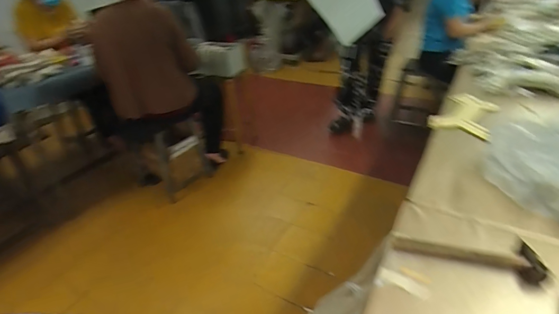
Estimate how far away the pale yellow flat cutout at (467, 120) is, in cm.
107.6
